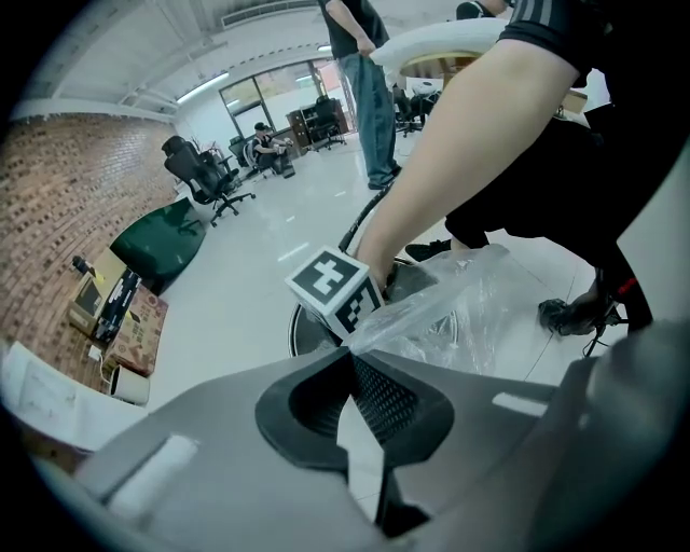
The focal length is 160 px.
1. what depth is the spot at x=283, y=180 at
Give it in cm. Number only.
215.6
2. what depth is the spot at x=240, y=180 at
Give it in cm. Number only.
349.4
3. what depth is the spot at x=417, y=257 at
Give it in cm. Number only.
58.3
4. what depth is the spot at x=230, y=254 at
Give it in cm. Number only.
109.5
5. what depth is the spot at x=332, y=273 at
Give it in cm. Number only.
15.0
6. what depth is the spot at x=263, y=342 at
Give it in cm. Number only.
56.3
